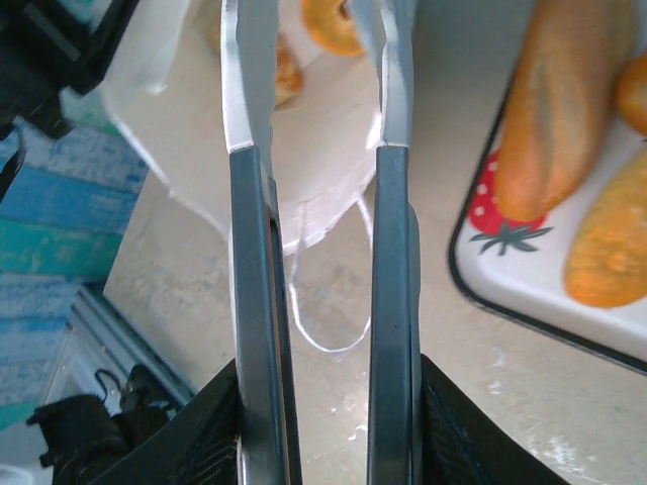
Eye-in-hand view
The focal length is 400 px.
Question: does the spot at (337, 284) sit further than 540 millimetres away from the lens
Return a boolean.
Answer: false

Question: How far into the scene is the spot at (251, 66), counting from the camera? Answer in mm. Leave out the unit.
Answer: 94

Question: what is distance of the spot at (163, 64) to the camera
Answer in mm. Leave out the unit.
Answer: 238

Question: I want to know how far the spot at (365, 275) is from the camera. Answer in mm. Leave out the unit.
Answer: 380

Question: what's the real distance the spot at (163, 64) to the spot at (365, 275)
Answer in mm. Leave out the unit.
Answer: 242

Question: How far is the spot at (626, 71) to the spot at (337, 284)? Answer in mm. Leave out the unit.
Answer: 279

